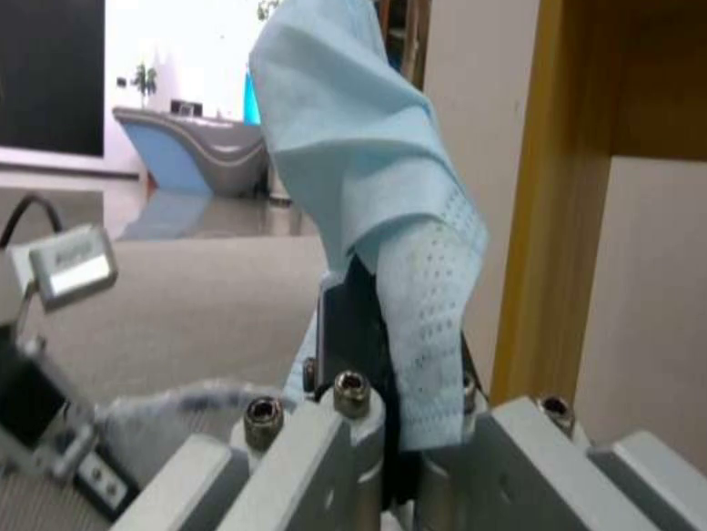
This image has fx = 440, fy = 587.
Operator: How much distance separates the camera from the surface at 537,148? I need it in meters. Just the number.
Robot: 0.562
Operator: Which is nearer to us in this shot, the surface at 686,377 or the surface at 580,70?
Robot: surface at 580,70
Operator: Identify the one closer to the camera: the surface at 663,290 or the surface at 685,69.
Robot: surface at 685,69
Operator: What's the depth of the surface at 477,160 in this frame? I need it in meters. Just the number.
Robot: 1.319
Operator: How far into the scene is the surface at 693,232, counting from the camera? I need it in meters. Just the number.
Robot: 1.006
